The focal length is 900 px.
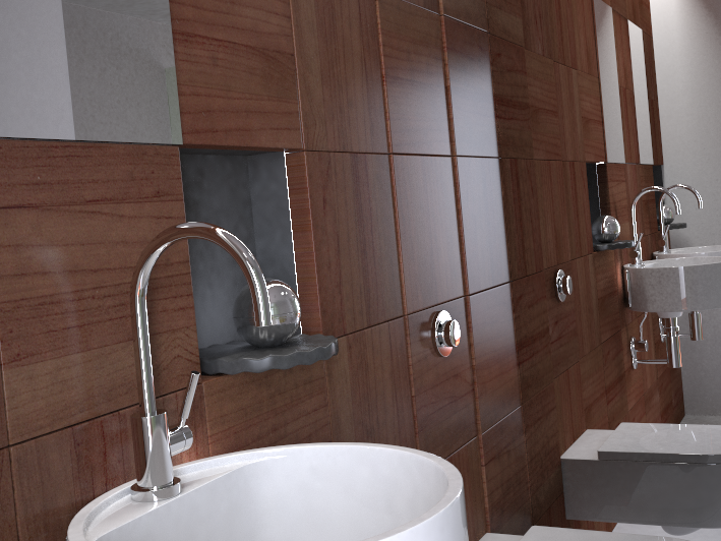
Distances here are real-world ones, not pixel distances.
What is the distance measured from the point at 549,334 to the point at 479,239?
34 centimetres

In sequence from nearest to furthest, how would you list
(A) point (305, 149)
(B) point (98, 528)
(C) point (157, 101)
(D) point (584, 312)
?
1. (B) point (98, 528)
2. (C) point (157, 101)
3. (A) point (305, 149)
4. (D) point (584, 312)

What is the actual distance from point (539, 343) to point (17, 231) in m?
1.57

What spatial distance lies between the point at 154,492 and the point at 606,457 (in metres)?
1.48

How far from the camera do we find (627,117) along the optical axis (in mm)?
2125

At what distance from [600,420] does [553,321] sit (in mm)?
265

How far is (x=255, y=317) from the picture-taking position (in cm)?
96

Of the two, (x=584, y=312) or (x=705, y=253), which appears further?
(x=584, y=312)

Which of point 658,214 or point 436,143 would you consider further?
point 658,214

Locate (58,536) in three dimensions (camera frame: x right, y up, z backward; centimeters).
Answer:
(-32, -29, -99)

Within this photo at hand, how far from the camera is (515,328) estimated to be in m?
2.31

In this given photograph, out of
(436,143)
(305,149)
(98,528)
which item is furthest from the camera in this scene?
(436,143)

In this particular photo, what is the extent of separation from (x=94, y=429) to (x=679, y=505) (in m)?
1.59

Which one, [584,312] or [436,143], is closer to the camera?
[436,143]

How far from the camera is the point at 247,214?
1.52 meters

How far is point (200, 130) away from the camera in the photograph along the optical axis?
1.24 meters

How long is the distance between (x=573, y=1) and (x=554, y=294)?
720mm

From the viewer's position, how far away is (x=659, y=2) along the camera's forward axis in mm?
2064

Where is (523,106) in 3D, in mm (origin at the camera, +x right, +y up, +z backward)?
(408, 412, -2240)

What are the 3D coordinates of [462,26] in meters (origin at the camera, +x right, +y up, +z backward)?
(0.24, 0.57, -2.10)

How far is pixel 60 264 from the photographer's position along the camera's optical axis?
1008 millimetres

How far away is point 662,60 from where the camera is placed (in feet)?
6.80

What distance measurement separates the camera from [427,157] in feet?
6.24
